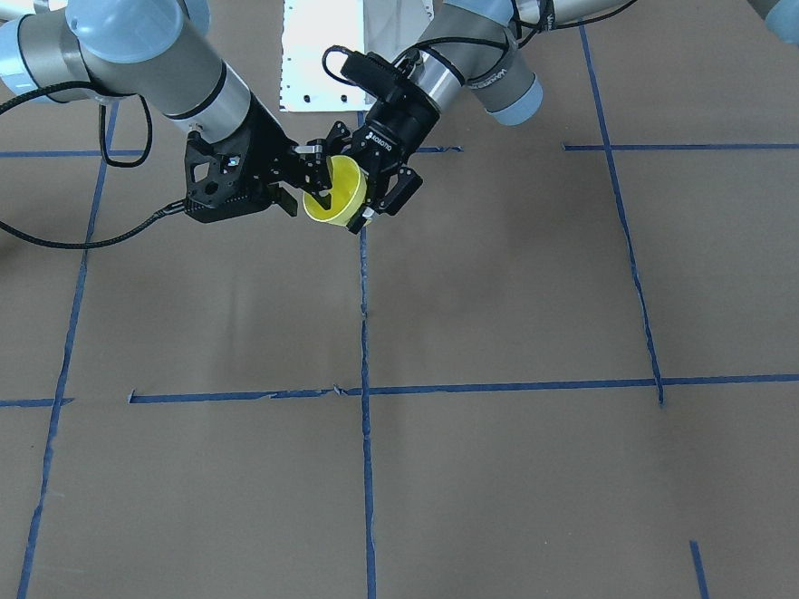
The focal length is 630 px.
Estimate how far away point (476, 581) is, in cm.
74.6
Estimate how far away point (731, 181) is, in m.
1.008
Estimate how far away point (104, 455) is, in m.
0.784
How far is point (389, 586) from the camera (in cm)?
73.8
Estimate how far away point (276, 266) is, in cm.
90.7
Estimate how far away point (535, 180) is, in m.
0.990
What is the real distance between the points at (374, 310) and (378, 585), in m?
0.357
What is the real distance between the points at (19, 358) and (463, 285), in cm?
61.3
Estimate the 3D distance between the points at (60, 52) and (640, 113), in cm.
87.8
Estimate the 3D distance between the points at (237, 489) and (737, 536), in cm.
62.5
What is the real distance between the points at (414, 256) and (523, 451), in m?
0.318
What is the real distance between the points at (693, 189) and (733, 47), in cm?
33.6
